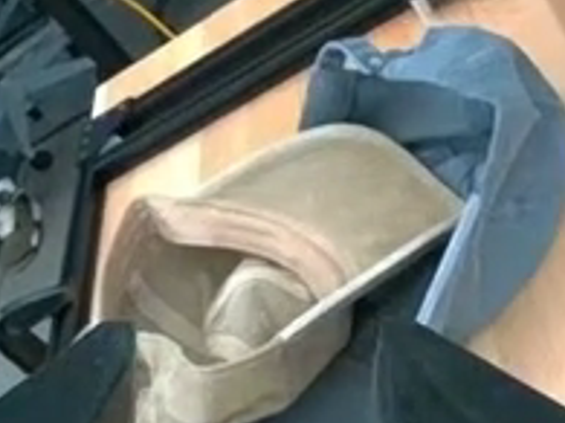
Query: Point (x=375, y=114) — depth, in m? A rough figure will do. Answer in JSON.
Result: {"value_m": 0.57}
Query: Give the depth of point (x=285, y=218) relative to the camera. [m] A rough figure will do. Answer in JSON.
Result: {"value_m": 0.55}
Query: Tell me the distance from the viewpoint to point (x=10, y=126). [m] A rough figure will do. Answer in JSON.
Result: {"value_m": 2.95}
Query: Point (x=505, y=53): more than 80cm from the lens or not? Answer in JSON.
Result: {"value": false}
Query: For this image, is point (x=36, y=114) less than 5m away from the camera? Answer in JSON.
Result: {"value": true}
